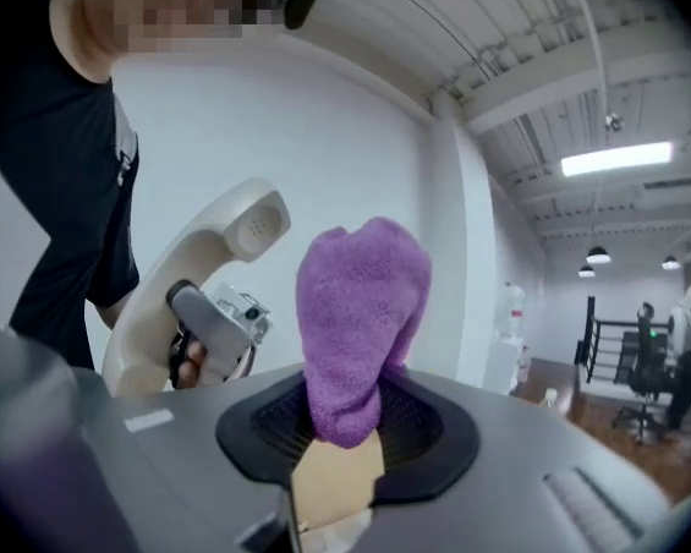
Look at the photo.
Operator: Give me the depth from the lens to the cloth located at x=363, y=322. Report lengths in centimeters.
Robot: Roughly 8.3 centimeters.
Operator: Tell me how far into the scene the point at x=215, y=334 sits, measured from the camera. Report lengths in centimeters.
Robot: Roughly 12.2 centimeters.
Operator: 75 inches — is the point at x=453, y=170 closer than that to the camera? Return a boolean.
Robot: True
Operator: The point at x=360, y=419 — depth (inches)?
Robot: Roughly 3.2 inches.
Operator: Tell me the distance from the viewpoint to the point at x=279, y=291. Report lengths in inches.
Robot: Roughly 29.6 inches.
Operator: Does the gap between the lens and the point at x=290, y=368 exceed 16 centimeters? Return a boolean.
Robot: False
